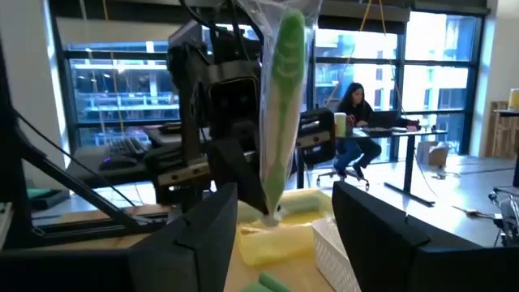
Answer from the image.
1. to point at the white perforated basket at pixel x=334, y=266 how must the gripper move in left right and up down
Use inches.
3.9 inches right and 10.5 inches down should do it.
2. How far forward until the jaws are level with the white perforated basket at pixel x=334, y=266? Use inches.
Approx. 8.8 inches.
